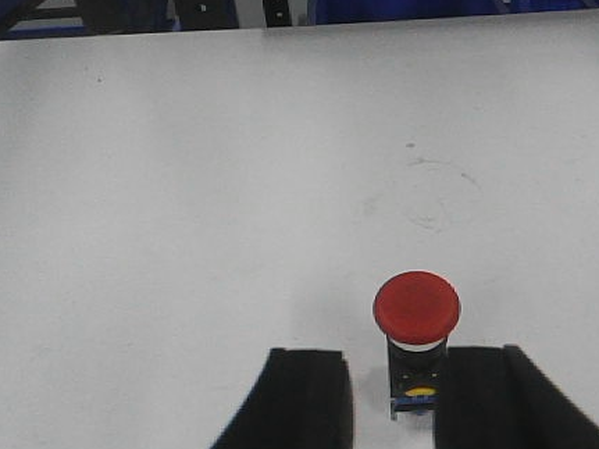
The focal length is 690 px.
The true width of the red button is 1.5 in.
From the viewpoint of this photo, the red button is 11.9 in away.
